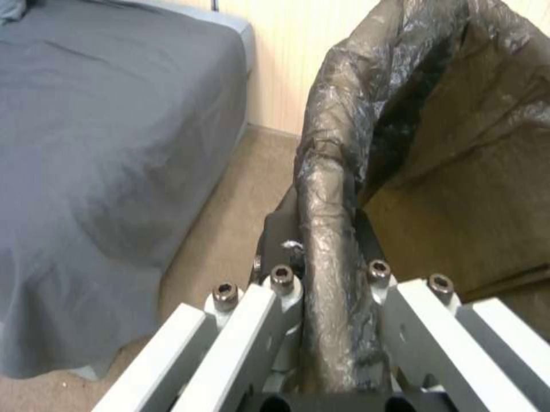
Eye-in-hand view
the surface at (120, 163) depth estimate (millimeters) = 406
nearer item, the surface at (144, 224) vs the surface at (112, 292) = surface at (112, 292)
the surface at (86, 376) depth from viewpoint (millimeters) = 502
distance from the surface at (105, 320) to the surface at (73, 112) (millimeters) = 266
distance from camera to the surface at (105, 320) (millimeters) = 379
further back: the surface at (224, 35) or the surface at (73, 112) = surface at (224, 35)
